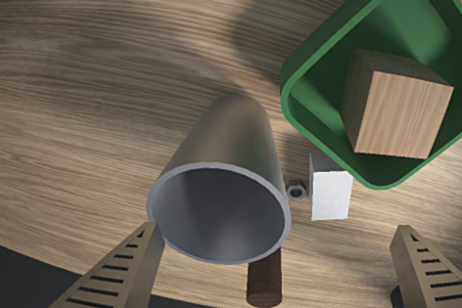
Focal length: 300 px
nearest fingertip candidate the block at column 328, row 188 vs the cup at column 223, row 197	the cup
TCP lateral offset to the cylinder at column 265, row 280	left by 9 mm
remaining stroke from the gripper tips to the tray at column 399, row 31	128 mm
